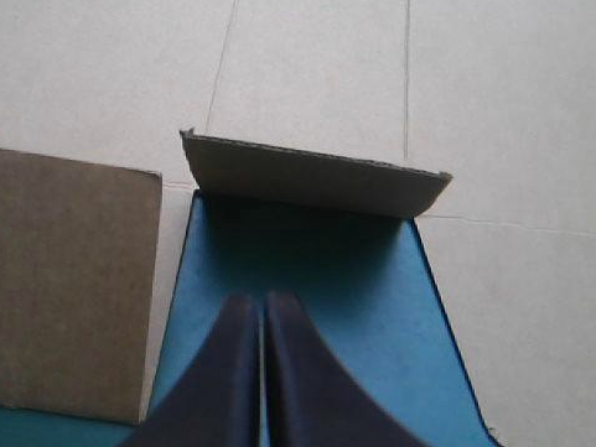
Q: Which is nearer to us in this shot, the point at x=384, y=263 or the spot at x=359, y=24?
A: point at x=384, y=263
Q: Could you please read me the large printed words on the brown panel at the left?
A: There are no printed words visible on the brown panel, which looks plain.
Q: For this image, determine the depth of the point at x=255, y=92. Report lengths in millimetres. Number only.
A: 313
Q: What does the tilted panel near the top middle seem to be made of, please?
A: It seems to be made of cardboard.
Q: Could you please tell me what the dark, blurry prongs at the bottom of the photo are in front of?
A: A blue, flat surface
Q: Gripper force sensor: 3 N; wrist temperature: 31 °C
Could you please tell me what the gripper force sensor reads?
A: 3 N
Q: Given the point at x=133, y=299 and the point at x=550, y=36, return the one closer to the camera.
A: point at x=133, y=299
